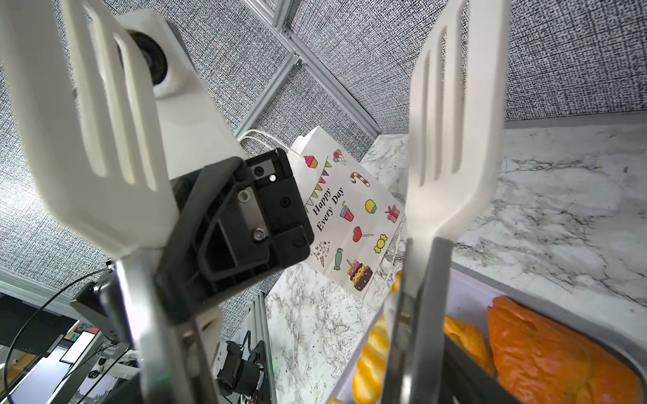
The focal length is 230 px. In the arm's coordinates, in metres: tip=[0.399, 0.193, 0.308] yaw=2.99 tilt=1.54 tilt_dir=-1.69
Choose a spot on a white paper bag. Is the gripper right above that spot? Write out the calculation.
White paper bag: at (351, 206)
Going straight down, the gripper lands: below the image
Gap right in the image ~ -0.056 m
Gap up in the image ~ 0.319 m
Image right, in the arm's axes = (cos(yaw), sin(yaw)) = (cos(2.99), sin(2.99)) = (-0.989, 0.151)
Image up, in the arm's axes = (-sin(yaw), cos(yaw)) = (-0.151, -0.989)
Move = gap right * image right + gap up * image up = -0.056 * (-0.989, 0.151) + 0.319 * (-0.151, -0.989) = (0.007, -0.324) m
Target = tip + move = (0.399, 0.193) + (0.007, -0.324) = (0.406, -0.131) m
Distance to move = sqrt(0.007**2 + (-0.324)**2) = 0.324 m
Lined up (within 0.02 m)? 0.324 >= 0.02, so no
